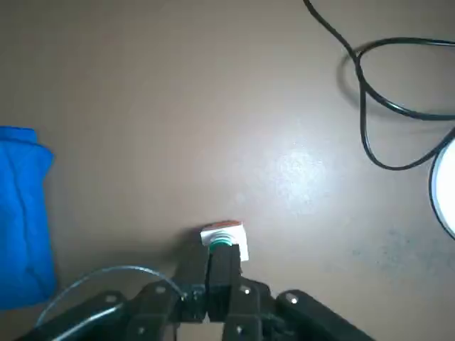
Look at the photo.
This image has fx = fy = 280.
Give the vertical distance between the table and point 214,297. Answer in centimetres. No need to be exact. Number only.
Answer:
17
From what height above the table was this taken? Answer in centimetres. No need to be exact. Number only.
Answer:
28
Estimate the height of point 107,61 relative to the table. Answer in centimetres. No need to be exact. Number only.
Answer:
0
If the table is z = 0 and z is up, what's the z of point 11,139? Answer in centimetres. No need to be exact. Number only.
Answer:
2
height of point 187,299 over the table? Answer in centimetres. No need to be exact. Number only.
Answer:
17
